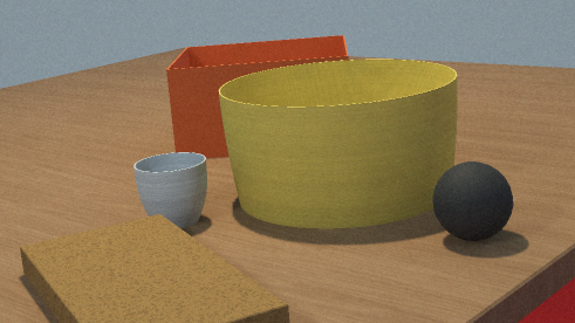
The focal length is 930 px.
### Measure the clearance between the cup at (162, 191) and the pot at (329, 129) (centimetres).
2.5 centimetres

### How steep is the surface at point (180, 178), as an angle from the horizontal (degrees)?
89°

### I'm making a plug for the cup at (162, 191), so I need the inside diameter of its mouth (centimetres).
6.6 centimetres

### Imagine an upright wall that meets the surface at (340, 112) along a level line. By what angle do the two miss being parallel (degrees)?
1°

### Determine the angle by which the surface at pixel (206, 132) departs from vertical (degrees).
0°

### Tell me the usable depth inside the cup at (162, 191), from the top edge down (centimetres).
5.5 centimetres

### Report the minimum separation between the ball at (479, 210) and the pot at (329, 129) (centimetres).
4.1 centimetres

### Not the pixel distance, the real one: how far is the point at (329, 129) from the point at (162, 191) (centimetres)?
16.9 centimetres

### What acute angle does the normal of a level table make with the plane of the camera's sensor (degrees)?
15°

